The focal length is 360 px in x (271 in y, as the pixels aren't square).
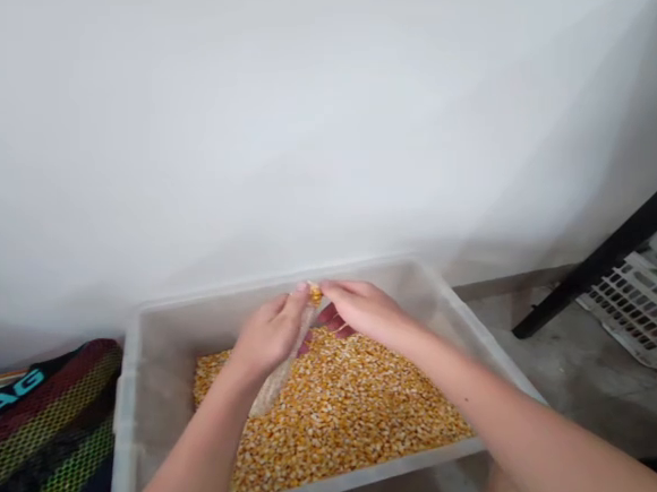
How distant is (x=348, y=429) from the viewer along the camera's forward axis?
0.55m

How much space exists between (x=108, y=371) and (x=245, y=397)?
1.301ft

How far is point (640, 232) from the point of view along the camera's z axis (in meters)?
0.50

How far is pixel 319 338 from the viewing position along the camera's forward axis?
0.72 metres

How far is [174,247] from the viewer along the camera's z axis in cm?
51.6

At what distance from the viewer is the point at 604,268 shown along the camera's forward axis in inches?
22.63

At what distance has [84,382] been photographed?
19.55 inches

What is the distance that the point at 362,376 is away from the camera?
2.091 feet

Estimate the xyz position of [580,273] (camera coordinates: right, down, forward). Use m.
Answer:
(0.417, 0.062, 0.591)

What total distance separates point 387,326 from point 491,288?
2.300 ft

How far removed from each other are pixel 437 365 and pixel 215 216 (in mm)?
377

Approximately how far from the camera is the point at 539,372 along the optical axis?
749 millimetres

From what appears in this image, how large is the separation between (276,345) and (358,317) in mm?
82

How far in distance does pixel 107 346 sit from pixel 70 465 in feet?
0.68

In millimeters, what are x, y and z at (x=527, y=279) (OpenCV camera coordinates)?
(508, 119, 911)

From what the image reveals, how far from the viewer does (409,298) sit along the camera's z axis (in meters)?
0.70

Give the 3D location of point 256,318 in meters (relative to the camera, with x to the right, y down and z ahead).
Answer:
(-0.072, 0.098, 0.352)
